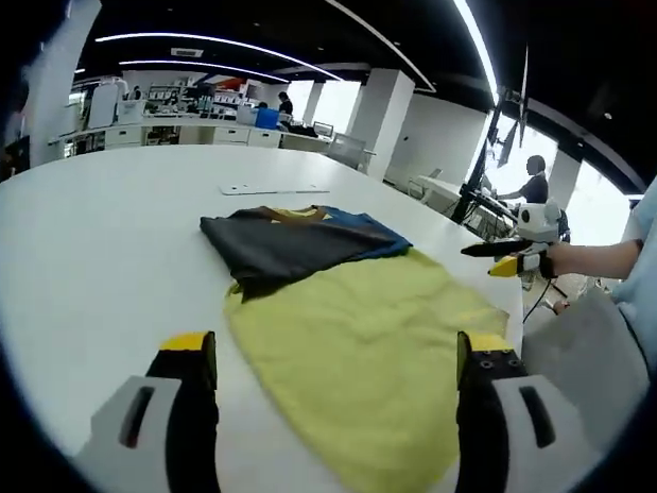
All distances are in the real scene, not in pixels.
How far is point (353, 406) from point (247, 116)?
9.859 feet

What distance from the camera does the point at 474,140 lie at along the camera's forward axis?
358.8 centimetres

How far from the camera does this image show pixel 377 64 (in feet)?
11.508

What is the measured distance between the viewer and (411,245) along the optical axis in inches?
15.42

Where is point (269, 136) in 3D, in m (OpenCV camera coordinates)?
(-0.669, -1.217, 2.219)

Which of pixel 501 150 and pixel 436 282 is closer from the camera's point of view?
pixel 436 282

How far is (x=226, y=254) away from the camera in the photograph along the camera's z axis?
0.238m

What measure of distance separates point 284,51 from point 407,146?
3.761 metres

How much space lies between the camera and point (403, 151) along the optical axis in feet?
15.527

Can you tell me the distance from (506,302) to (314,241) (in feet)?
1.326

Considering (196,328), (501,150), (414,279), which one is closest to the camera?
(196,328)

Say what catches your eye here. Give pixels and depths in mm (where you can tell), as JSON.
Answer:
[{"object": "garment", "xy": [350, 321], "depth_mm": 220}, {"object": "thin white strip", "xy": [273, 190], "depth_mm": 487}, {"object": "white table", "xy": [101, 236]}]

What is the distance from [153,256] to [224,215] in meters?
0.151

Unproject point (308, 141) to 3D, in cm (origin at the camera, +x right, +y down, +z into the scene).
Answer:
(-27.1, -137.0, 271.0)

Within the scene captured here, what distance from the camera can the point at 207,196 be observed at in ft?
1.245

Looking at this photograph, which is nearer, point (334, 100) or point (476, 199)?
point (476, 199)

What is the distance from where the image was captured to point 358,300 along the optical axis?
253 mm

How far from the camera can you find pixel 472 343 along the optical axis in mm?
82
